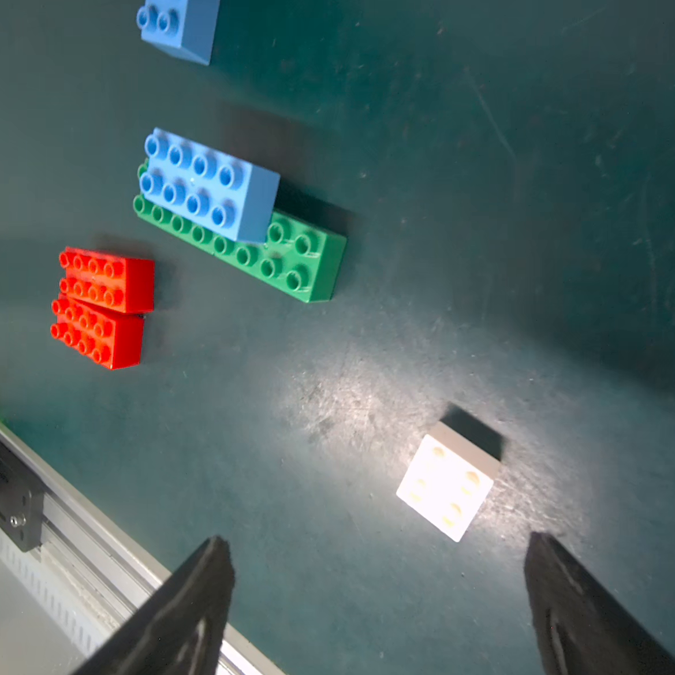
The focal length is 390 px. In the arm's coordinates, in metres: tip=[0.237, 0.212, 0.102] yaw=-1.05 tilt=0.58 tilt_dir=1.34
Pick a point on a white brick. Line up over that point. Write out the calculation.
White brick: pixel (447, 485)
Going straight down, the gripper lands at: (443, 458)
Error right in the image ≈ 0.002 m
Error up in the image ≈ -0.010 m
Image right, in the arm's axes = (cos(yaw), sin(yaw)) = (cos(-1.05), sin(-1.05)) = (0.498, -0.867)
Image up, in the arm's axes = (-sin(yaw), cos(yaw)) = (0.867, 0.498)
Move = error right * image right + error up * image up = 0.002 * (0.498, -0.867) + (-0.010) * (0.867, 0.498) = (-0.008, -0.007) m
New position = tip + move = (0.237, 0.212) + (-0.008, -0.007) = (0.229, 0.205) m
Distance to move = sqrt((-0.008)^2 + (-0.007)^2) = 0.011 m
Lined up before moving (within 0.02 m)? 0.011 < 0.02, so yes
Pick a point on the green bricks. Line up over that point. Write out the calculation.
Green bricks: pixel (304, 257)
Going straight down, the gripper lands at: (443, 458)
Error right in the image ≈ -0.068 m
Error up in the image ≈ 0.082 m
Image right, in the arm's axes = (cos(yaw), sin(yaw)) = (cos(-1.05), sin(-1.05)) = (0.498, -0.867)
Image up, in the arm's axes = (-sin(yaw), cos(yaw)) = (0.867, 0.498)
Move = error right * image right + error up * image up = -0.068 * (0.498, -0.867) + 0.082 * (0.867, 0.498) = (0.037, 0.100) m
New position = tip + move = (0.237, 0.212) + (0.037, 0.100) = (0.274, 0.312) m
Distance to move = sqrt(0.037^2 + 0.100^2) = 0.107 m
Lined up before moving (within 0.02 m)? 0.107 >= 0.02, so no
